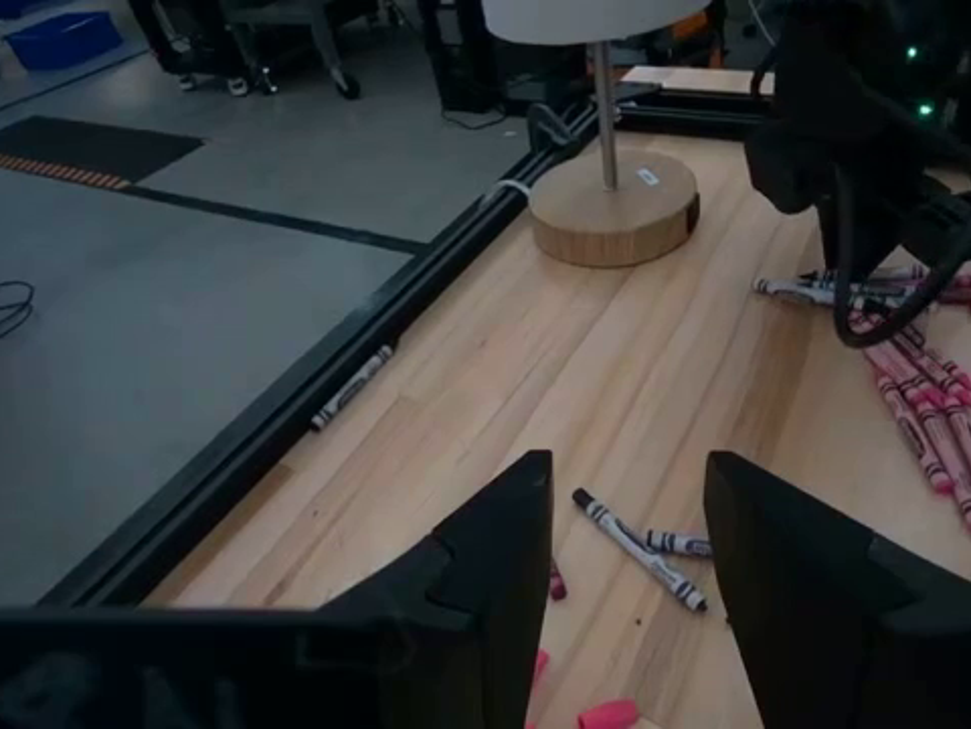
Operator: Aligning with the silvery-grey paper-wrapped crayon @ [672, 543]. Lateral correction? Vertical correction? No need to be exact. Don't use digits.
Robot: right thirty-eight millimetres / down one hundred thirty-six millimetres
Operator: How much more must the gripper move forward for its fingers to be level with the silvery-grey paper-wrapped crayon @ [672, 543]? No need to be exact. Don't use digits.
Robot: one hundred eighty millimetres
